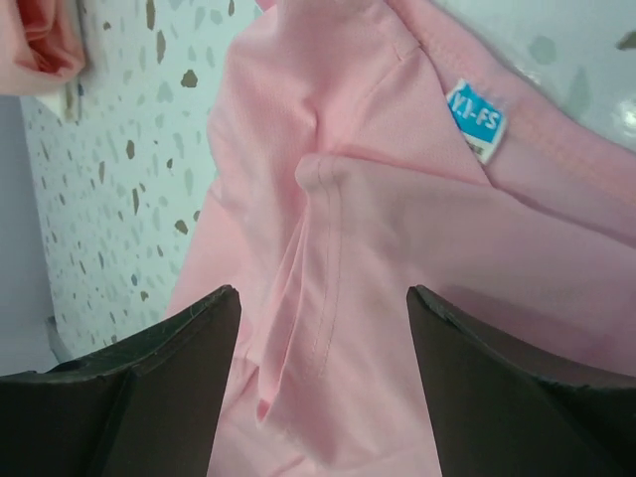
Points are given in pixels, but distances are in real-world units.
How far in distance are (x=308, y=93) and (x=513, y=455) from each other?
0.14m

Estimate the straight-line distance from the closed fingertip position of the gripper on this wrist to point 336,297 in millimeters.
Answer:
23

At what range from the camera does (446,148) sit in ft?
0.44

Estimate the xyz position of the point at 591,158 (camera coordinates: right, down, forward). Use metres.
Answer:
(0.077, -0.025, 0.113)

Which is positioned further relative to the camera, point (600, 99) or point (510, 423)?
point (600, 99)

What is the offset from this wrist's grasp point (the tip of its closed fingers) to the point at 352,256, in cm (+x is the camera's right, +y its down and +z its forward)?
(1.2, -1.3, 1.3)

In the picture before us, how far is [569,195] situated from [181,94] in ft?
0.75

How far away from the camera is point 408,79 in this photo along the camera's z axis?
137 millimetres

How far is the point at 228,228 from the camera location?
0.23 metres

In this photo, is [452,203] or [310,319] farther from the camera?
[310,319]

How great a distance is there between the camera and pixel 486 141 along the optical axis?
12.8 cm

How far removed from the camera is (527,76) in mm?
119

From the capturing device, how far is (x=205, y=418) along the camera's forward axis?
0.11 metres

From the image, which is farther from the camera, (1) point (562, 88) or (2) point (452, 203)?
(2) point (452, 203)

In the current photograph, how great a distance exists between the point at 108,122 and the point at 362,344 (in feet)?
1.00

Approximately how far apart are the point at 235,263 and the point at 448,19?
6.67 inches

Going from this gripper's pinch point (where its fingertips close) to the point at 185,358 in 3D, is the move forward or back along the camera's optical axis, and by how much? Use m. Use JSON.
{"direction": "back", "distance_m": 0.057}

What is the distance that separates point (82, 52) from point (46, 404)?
388 mm

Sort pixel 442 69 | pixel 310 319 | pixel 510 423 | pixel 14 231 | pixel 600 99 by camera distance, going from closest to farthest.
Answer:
pixel 510 423, pixel 600 99, pixel 442 69, pixel 310 319, pixel 14 231

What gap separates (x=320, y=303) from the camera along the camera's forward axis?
0.17m

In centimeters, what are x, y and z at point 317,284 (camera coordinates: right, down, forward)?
(-0.4, 1.7, 17.1)

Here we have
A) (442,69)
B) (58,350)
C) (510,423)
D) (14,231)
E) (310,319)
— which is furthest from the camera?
(58,350)

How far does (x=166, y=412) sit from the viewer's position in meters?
0.08

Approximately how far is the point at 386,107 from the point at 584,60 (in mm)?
61

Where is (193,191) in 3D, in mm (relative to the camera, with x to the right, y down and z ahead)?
(-91, -37, 269)

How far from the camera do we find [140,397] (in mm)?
71

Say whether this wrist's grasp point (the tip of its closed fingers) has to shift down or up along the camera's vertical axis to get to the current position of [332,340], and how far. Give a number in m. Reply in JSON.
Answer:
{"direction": "down", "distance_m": 0.025}
